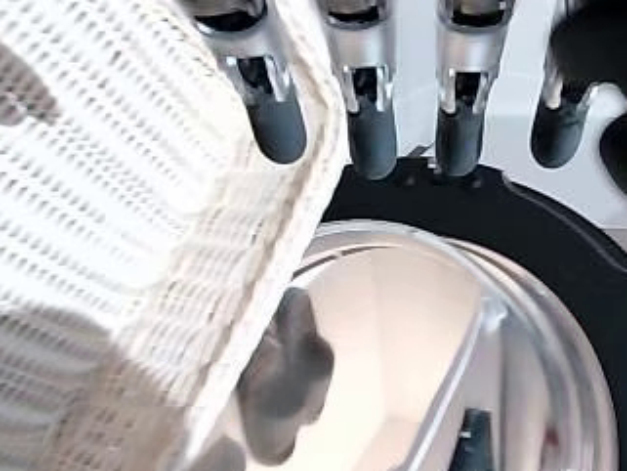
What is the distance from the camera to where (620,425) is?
1.080 feet

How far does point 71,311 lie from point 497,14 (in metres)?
0.251

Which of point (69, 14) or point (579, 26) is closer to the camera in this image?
point (579, 26)

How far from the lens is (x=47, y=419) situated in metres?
0.308

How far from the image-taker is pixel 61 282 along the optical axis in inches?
12.03

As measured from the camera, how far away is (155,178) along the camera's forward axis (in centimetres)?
33.7

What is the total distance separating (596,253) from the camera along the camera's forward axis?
15.37 inches

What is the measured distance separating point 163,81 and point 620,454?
0.322 meters

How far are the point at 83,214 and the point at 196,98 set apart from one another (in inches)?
3.47

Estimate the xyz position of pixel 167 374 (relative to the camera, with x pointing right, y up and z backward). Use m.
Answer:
(-0.076, -0.074, -0.322)

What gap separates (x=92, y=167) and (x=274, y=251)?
0.097 m

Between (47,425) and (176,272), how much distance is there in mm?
101

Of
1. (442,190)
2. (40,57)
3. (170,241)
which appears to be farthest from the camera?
(442,190)

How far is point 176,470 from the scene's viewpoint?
300 mm

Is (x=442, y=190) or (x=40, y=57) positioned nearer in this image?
(x=40, y=57)

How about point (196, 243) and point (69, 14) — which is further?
point (196, 243)

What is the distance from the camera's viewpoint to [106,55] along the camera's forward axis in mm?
305

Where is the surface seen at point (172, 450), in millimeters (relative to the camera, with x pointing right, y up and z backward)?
(-70, -109, -303)

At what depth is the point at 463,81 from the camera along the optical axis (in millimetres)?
156

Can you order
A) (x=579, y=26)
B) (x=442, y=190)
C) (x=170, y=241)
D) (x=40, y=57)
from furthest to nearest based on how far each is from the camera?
(x=442, y=190) > (x=170, y=241) > (x=40, y=57) > (x=579, y=26)

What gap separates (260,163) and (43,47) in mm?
125

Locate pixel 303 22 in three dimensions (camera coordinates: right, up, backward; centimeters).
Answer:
(-0.3, 10.7, -33.7)

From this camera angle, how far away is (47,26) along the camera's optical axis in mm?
283
